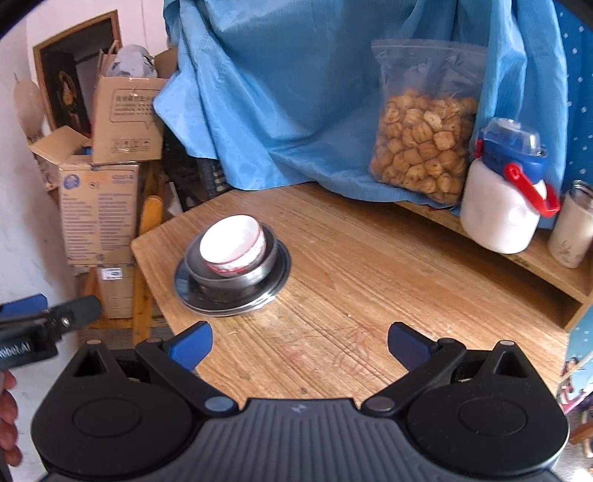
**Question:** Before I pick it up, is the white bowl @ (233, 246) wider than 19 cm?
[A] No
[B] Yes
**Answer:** [A] No

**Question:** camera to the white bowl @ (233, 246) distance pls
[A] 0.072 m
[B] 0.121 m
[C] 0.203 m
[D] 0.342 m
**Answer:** [D] 0.342 m

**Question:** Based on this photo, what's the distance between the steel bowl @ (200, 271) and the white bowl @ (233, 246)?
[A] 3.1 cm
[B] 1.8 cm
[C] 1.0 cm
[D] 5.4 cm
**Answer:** [D] 5.4 cm

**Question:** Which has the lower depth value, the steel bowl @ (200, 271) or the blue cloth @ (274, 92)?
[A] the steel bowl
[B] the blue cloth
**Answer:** [A] the steel bowl

